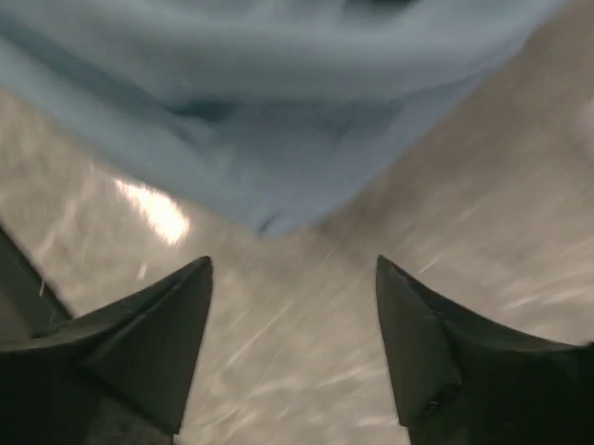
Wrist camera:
Query: Guess how far point column 180, row 292 is from the lens. Round it.
Result: around 11 cm
Query: please estimate depth for point column 235, row 343
Round it.
Result: around 35 cm
Query: Please identify which of point column 81, row 419 and point column 87, row 309 is nearest the camera.
Result: point column 81, row 419
Query: the depth at point column 44, row 399? Round it.
Result: around 6 cm
Query: Judging from the image, how far is point column 116, row 222 from point column 366, row 194? Round it.
Result: around 24 cm
Query: What is the depth value of point column 366, row 194? Round it.
Result: around 36 cm
Query: What's the depth of point column 116, row 222 in this frame? Round it.
Result: around 36 cm
